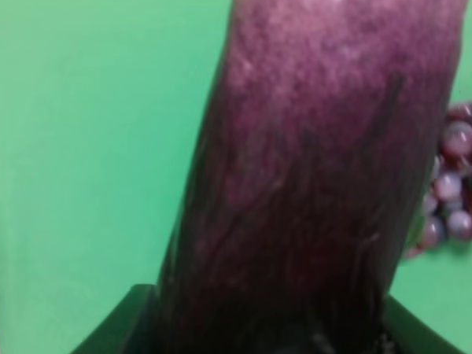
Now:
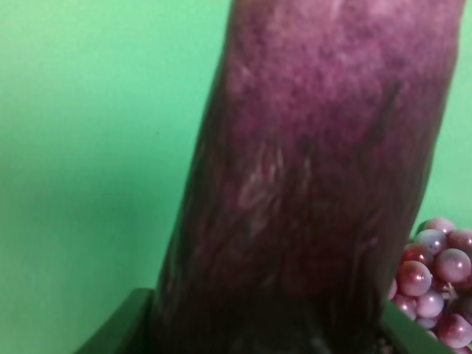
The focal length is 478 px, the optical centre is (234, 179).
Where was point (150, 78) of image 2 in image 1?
[119, 72]
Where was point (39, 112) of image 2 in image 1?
[36, 139]
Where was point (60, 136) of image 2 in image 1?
[61, 154]
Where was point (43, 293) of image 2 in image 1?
[101, 297]
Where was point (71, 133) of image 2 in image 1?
[70, 148]
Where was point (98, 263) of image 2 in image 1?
[138, 255]
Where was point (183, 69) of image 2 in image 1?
[145, 53]
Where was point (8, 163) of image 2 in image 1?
[27, 194]
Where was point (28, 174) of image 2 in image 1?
[48, 197]
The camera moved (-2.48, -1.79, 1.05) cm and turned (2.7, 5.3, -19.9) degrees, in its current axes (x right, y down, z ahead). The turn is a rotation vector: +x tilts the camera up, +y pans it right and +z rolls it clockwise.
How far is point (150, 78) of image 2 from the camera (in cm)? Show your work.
Same point in image 1: (119, 72)
Lens distortion: small
Corrected for the turn = (119, 72) rotated by (-2.7, -5.3, 19.9) degrees = (114, 52)
Disparity in x = 114 - 150 = -36 px
Pixels from centre = 114 - 234 = -120 px
Depth = (focal length * move right - pixels from centre * move ahead) / disparity = (478 * (-2.48) - (-120) * 1.05) / (-36) = (-1185.44 - (-126)) / (-36) = -1059.44 / (-36) = 29.4 cm
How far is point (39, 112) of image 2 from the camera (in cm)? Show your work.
Same point in image 1: (36, 139)
Lens distortion: small
Corrected for the turn = (36, 139) rotated by (-2.7, -5.3, 19.9) degrees = (7, 85)
Disparity in x = 7 - 39 = -32 px
Pixels from centre = 7 - 234 = -227 px
Depth = (focal length * move right - pixels from centre * move ahead) / disparity = (478 * (-2.48) - (-227) * 1.05) / (-32) = (-1185.44 - (-238.35)) / (-32) = -947.09 / (-32) = 29.6 cm
